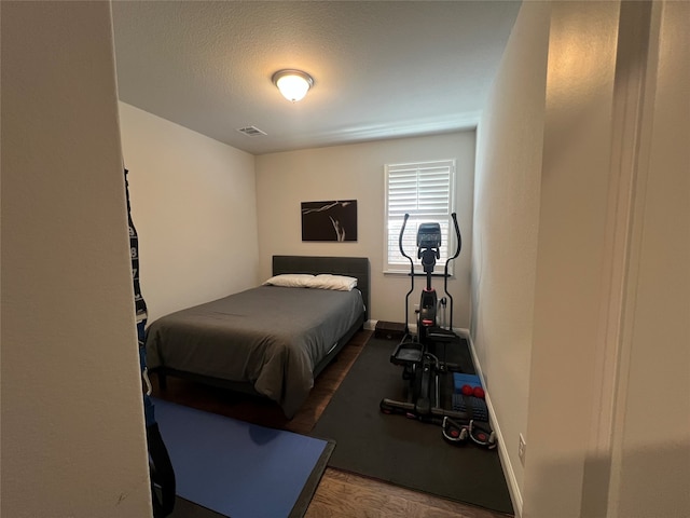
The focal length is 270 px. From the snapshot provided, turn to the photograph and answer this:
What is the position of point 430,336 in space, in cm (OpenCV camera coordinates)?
(85, 76, 267)

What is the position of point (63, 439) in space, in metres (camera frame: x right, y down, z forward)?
(-0.47, 0.30, 0.45)

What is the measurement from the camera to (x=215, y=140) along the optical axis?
11.5 feet

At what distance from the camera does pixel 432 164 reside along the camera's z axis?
11.3 ft

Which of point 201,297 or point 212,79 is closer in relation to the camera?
point 212,79

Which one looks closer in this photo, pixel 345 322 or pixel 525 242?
pixel 525 242

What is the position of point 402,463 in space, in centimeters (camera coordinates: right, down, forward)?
(35, 123, 163)

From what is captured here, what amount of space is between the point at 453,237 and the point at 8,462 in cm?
362

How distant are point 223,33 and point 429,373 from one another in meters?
2.89

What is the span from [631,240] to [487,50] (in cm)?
199

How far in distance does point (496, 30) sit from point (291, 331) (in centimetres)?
238

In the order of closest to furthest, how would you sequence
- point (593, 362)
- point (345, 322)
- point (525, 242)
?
1. point (593, 362)
2. point (525, 242)
3. point (345, 322)

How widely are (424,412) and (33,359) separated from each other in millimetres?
2120

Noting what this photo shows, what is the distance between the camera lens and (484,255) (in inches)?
95.4

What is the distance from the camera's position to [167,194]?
9.65 feet

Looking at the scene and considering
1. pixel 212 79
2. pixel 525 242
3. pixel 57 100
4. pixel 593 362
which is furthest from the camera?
pixel 212 79

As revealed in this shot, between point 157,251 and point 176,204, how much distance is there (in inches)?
22.7

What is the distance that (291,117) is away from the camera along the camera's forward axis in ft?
9.27

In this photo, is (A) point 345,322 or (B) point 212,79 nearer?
(B) point 212,79

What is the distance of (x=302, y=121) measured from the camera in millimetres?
2939

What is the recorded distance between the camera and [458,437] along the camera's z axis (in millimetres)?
1765

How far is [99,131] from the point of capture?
51cm

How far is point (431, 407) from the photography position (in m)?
2.05
